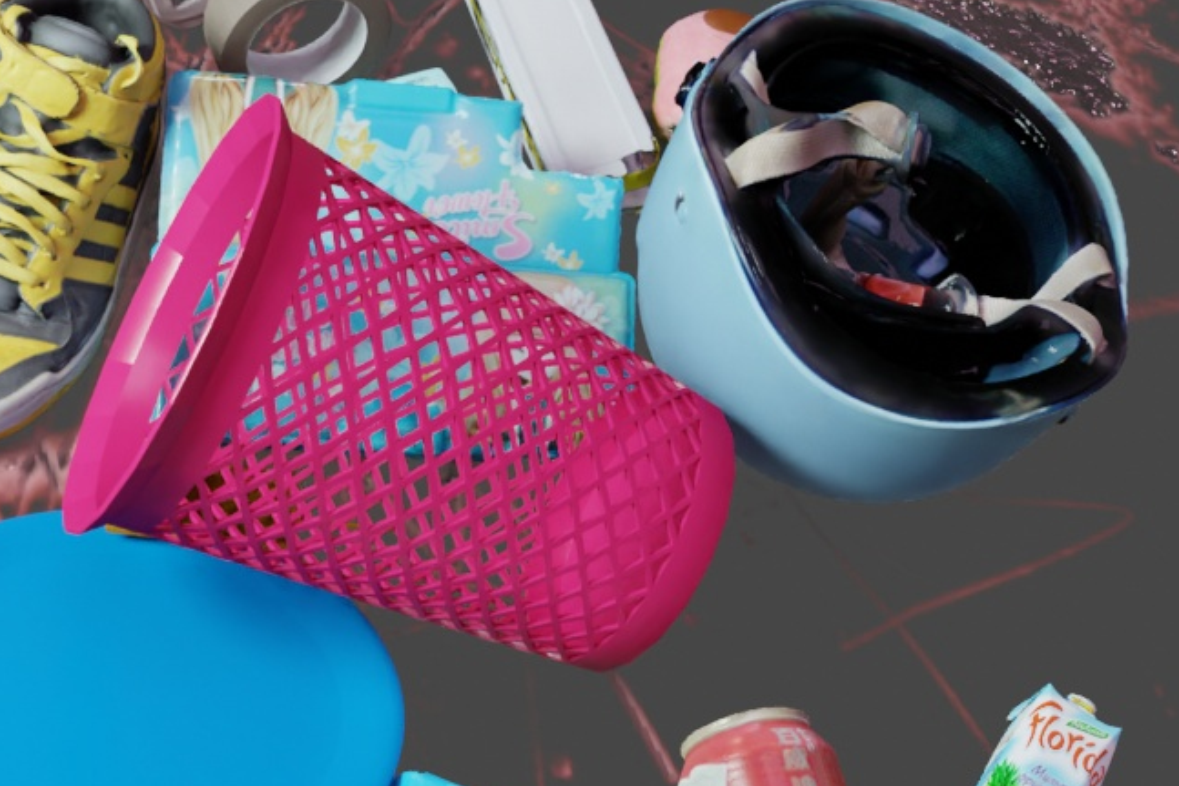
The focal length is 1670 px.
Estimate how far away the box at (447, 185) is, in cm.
78.6
